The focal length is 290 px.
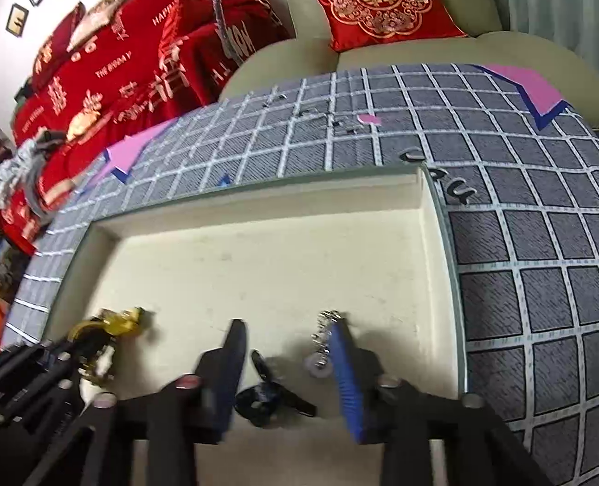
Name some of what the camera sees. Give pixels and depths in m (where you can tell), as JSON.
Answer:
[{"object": "silver chain", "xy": [324, 343]}, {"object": "gold charm", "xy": [118, 322], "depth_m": 0.163}, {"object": "black hair clip", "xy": [267, 396], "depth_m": 0.109}, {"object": "tray", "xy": [247, 204], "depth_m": 0.186}]

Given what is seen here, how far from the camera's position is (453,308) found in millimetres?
100

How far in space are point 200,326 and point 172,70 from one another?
0.80 m

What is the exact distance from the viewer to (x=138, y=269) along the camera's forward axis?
20.8 cm

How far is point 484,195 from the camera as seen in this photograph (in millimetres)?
160

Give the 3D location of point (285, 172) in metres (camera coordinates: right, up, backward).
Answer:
(-0.011, 0.057, -0.225)

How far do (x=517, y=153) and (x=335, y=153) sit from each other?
0.508 feet

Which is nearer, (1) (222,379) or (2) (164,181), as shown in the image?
(1) (222,379)

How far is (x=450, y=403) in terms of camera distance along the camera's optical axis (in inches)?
2.61

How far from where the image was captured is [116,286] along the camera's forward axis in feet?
0.68

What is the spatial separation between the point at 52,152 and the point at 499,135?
203.4 cm

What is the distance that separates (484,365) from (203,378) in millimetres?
123

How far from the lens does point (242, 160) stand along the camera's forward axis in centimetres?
25.2

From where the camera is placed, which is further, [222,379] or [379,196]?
[379,196]

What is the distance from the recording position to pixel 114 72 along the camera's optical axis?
1.15 meters

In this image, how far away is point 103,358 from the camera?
161 millimetres

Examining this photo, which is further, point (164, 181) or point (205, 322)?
point (164, 181)

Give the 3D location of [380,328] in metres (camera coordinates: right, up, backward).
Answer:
(0.040, -0.042, -0.133)
